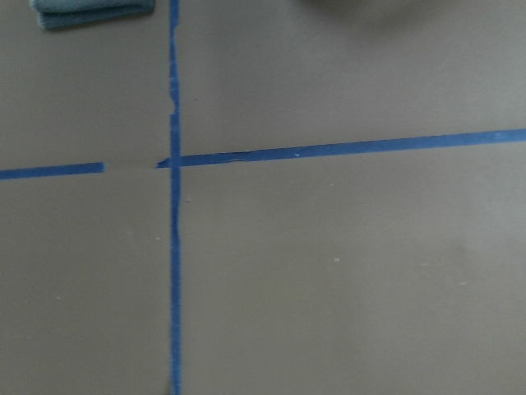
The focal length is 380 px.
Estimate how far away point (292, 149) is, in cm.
33.8
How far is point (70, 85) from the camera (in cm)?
37.8
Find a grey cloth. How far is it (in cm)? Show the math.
Pixel: (91, 12)
Opposite edges: (36, 15), (138, 15)
Span in the image = 138 - 36 = 102 px
Actual span ≈ 10.6 cm
Depth = focal length · actual span / span in the image = 380 · 10.6 / 102 = 39.5 cm
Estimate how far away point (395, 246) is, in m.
0.318
